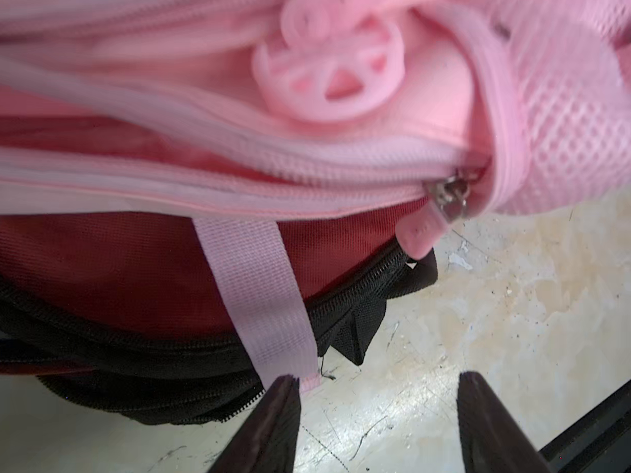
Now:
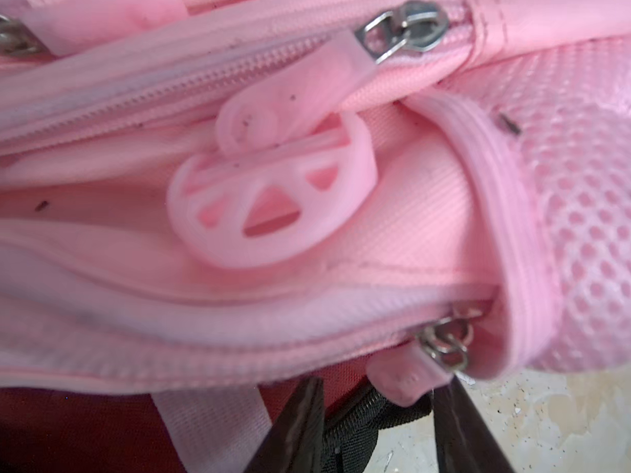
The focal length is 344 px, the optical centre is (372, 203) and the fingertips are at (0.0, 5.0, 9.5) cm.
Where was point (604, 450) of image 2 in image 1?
[582, 324]
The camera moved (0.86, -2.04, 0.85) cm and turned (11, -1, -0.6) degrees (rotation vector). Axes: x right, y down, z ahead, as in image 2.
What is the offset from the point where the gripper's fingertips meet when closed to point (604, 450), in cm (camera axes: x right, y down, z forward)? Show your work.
In image 1: (582, 324)
Lens distortion: small, but non-square pixels can throw off triangulation
Depth ≈ 25.3 cm
Right of the camera ≈ 17.2 cm
Down from the camera ≈ 17.1 cm
From the fingertips = (right, down, depth) - fingertips = (17.2, 17.1, 25.3) - (0.0, 5.0, 9.5) = (17.2, 12.1, 15.8) cm
If I closed now, would that point be between the fingertips? no
